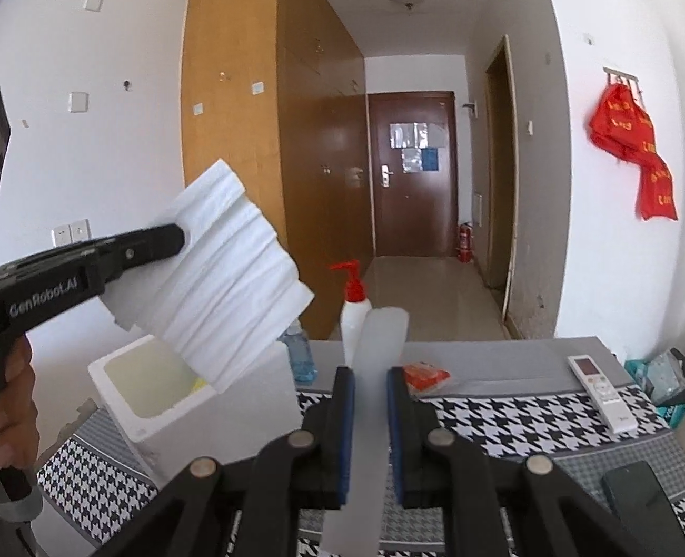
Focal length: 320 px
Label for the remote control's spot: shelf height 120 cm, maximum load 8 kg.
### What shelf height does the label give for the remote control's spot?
The label gives a shelf height of 120 cm.

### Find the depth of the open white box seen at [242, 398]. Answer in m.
~0.262 meters

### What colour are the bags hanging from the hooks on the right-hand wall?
Red with yellow markings

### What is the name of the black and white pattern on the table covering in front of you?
Houndstooth

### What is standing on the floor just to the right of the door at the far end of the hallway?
It is a fire extinguisher.

